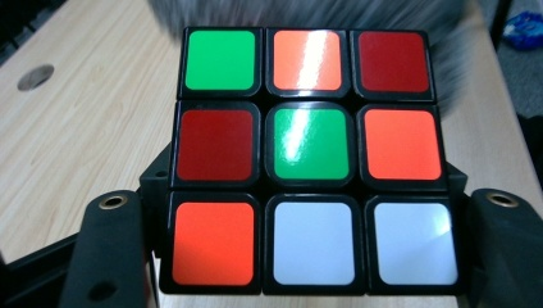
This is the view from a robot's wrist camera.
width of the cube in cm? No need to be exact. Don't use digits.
two centimetres
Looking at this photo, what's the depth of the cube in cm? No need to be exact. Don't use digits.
seven centimetres
